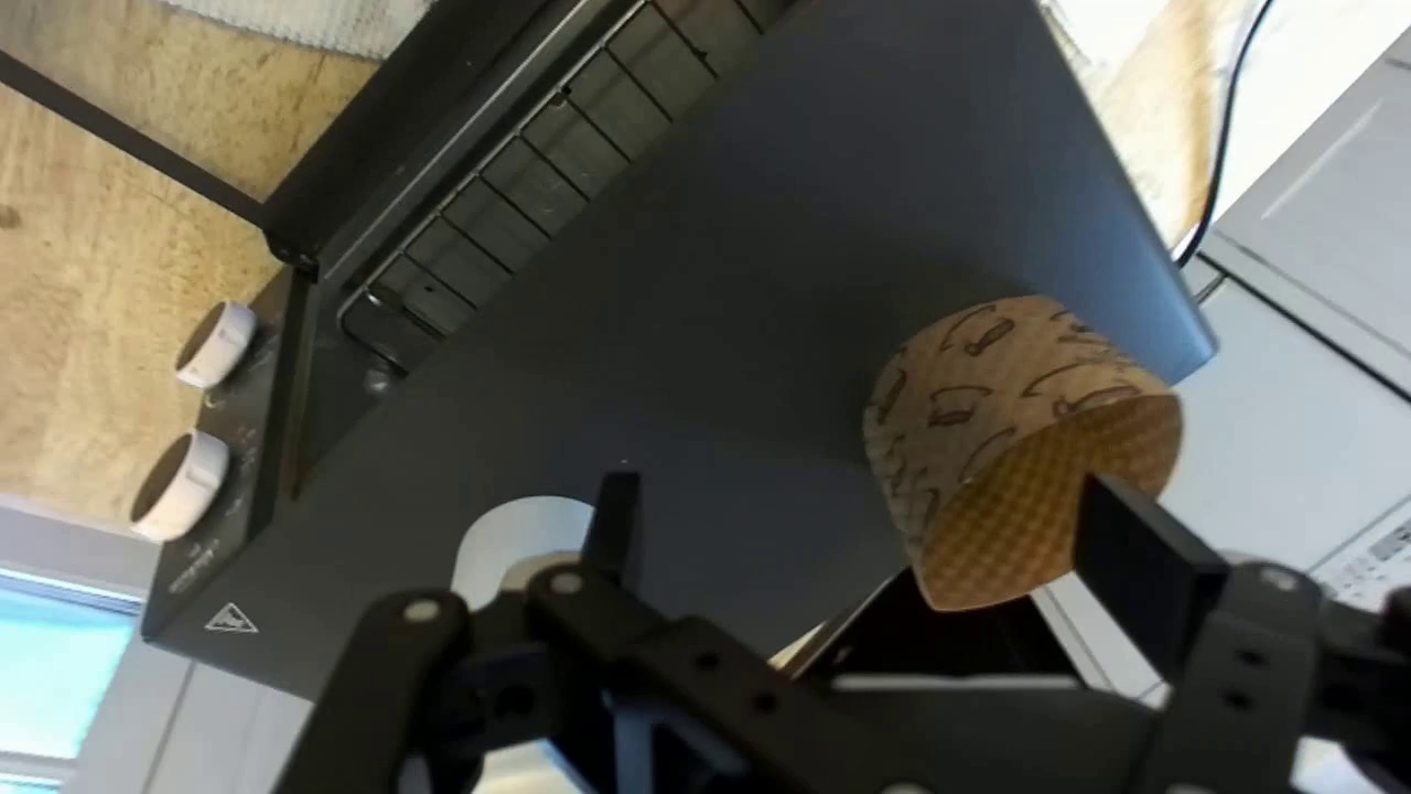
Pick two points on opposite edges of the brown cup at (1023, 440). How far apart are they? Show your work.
Real size ~ 8.4 cm
Edge pixels: (884, 496), (1167, 384)
Size in the image = sqrt((1167 - 884)**2 + (496 - 384)**2) = 304 px
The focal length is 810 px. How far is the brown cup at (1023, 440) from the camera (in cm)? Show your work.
Depth = focal length * real size / size in the image = 810 * 8.4 / 304 = 22.4 cm
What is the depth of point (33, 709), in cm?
121.2
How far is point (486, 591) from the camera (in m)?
0.25
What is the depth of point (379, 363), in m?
0.37
